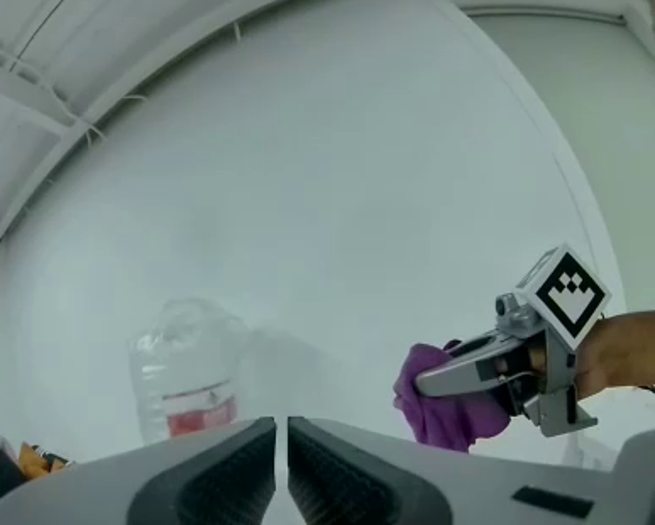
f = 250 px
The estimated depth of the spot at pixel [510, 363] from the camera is 19.7 cm.
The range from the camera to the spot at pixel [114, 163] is 108.9 cm.
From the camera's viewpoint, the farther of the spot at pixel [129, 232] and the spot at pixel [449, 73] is the spot at pixel [129, 232].
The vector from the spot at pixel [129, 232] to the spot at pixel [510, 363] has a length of 132.9 cm.
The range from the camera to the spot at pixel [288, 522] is 59.3 cm.
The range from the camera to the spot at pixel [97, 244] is 100.3 cm.
